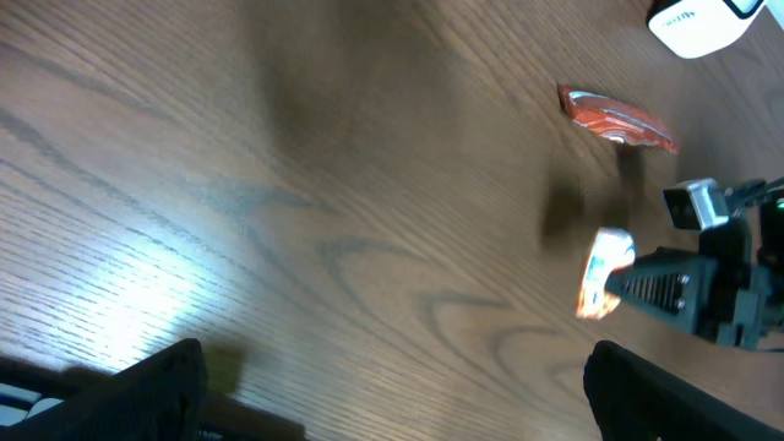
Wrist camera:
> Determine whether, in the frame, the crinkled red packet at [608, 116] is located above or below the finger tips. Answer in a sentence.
In the frame, the crinkled red packet at [608, 116] is above the finger tips.
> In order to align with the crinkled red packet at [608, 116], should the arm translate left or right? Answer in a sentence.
To center on the crinkled red packet at [608, 116], the arm must translate right.
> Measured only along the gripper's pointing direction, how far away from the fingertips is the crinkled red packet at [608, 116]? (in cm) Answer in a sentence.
Moving straight along its axis, the tool tip reaches the level of the crinkled red packet at [608, 116] after 36.5cm.
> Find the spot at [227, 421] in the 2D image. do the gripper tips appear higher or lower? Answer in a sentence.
The gripper tips are higher in the 2D image.
